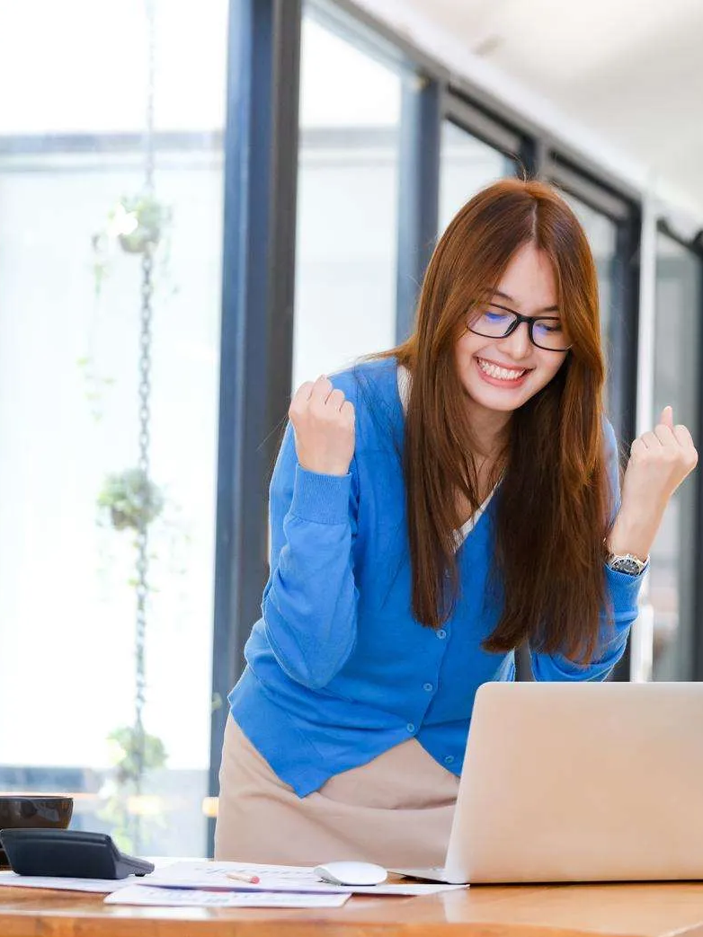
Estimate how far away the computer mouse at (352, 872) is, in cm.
426.0
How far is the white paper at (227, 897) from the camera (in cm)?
413.1
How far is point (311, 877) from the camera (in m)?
4.248
